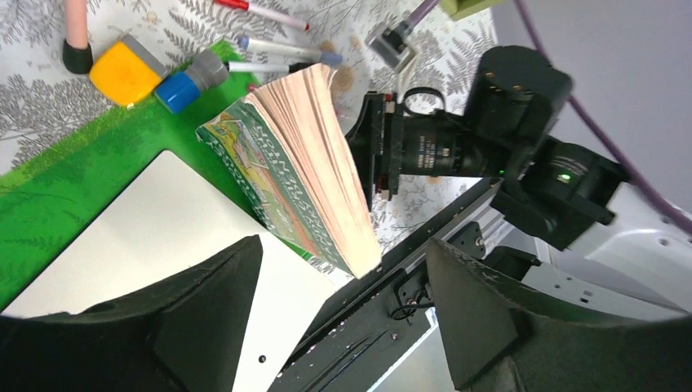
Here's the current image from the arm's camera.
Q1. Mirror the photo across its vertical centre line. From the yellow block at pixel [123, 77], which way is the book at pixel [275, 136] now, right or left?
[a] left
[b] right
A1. a

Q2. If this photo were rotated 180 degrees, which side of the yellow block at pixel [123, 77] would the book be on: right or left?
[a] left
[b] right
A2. a

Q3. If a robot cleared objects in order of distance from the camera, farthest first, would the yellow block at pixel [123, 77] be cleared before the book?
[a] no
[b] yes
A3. b

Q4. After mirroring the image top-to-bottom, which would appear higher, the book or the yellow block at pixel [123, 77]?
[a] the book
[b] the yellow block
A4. a

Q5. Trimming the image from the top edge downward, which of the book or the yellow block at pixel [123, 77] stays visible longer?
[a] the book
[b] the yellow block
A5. a

